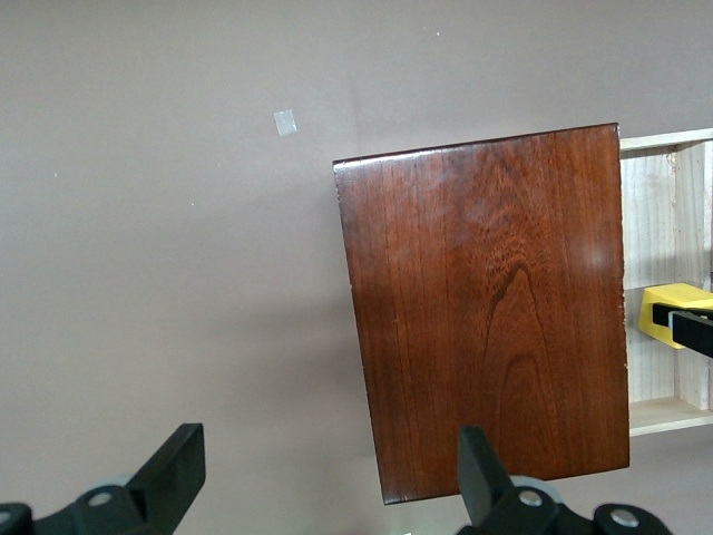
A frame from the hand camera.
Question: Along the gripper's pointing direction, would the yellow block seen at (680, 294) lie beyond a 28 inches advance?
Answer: no

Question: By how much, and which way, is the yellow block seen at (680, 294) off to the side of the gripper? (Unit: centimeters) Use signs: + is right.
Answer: +34

